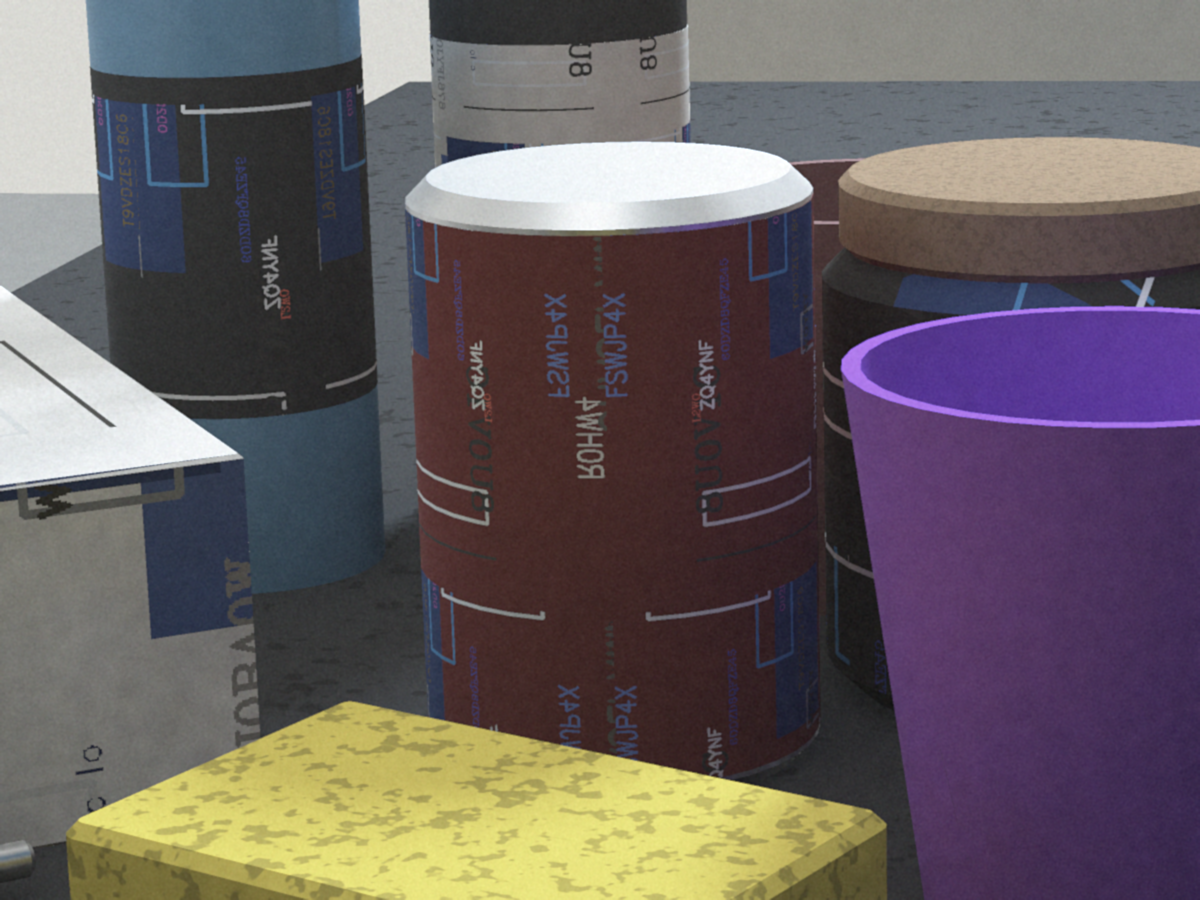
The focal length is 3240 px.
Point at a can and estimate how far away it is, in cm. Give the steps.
Location: (620, 450)
Endpoints: (417, 467), (816, 461)
Apparent size = √((816 - 417)² + (467 - 461)²) = 399 px
Physical size ≈ 7.2 cm
Depth = focal length · physical size / apparent size = 3240 · 7.2 / 399 = 58.5 cm
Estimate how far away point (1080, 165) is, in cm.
62.4
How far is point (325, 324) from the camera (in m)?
0.712
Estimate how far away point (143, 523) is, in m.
0.565
